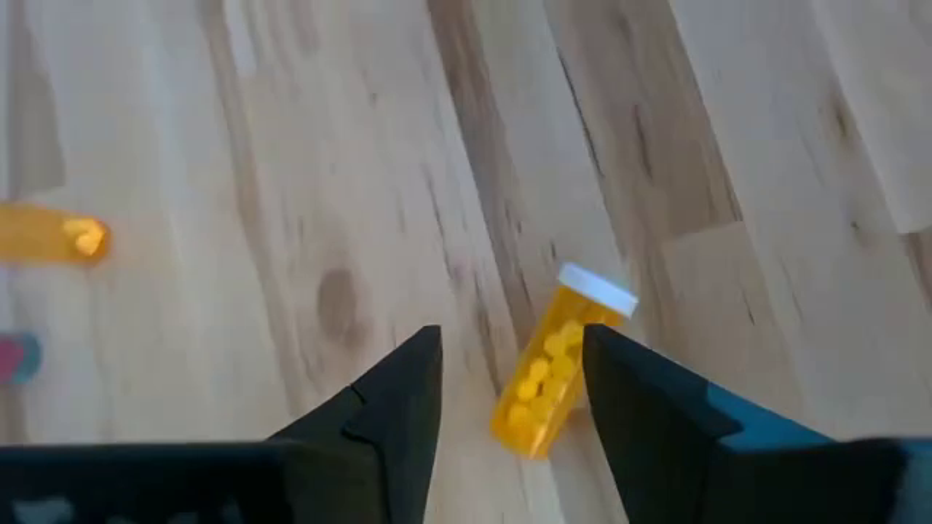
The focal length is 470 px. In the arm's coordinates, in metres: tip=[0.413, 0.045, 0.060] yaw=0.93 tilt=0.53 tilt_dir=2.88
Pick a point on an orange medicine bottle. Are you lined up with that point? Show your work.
Orange medicine bottle: at (561, 363)
Where the gripper would land: (539, 337)
Offset right in the picture ~ 0.007 m
Offset up in the picture ~ -0.008 m
Picture right, in the arm's axes = (cos(yaw), sin(yaw)) = (cos(0.93), sin(0.93)) = (0.598, 0.802)
Picture up, in the arm's axes = (-sin(yaw), cos(yaw)) = (-0.802, 0.598)
Move = offset right * picture right + offset up * picture up = 0.007 * (0.598, 0.802) + (-0.008) * (-0.802, 0.598) = (0.011, 0.001) m
Target = tip + move = (0.413, 0.045) + (0.011, 0.001) = (0.424, 0.046) m
Distance to move = sqrt(0.011**2 + 0.001**2) = 0.011 m
Lined up (within 0.02 m)? 0.011 < 0.02, so yes
